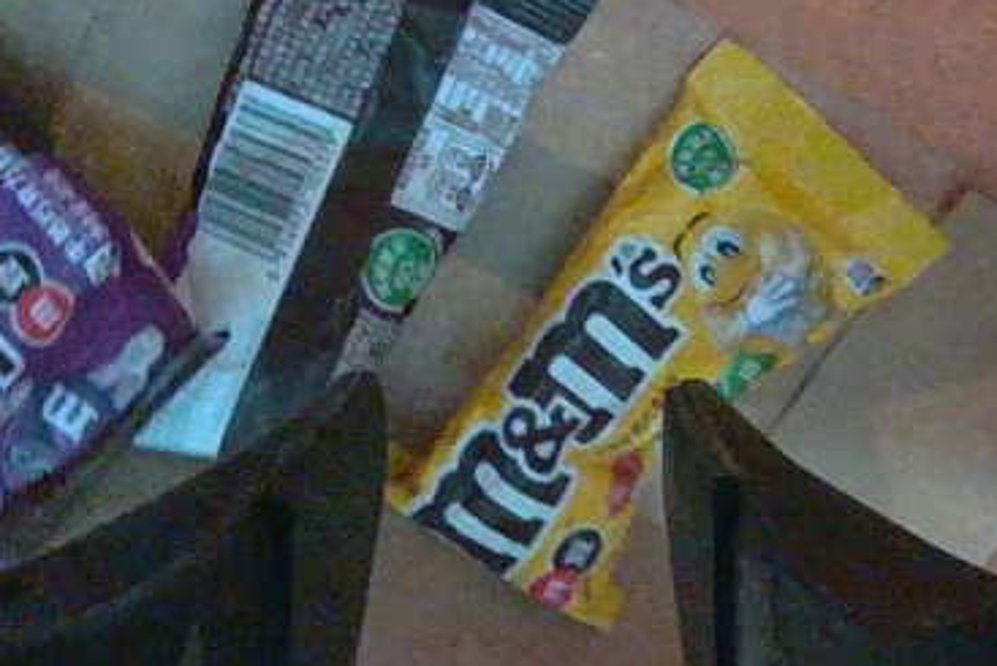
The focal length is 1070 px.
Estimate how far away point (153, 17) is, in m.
0.202
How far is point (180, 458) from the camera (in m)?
0.196
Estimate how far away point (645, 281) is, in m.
0.225
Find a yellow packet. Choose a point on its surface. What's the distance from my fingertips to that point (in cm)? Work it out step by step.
Where the fingertips would meet: at (541, 390), depth ≈ 14.9 cm
Yellow packet: at (751, 229), depth ≈ 23.0 cm
Forward = object depth − fingertip depth = 23.0 − 14.9 = 8.1 cm
Right of the fingertips ≈ 4.3 cm
Down from the fingertips ≈ -2.5 cm
Total distance = √(forward² + right² + down²) = √(8.1² + 4.3² + (-2.5)²) = 9.5 cm
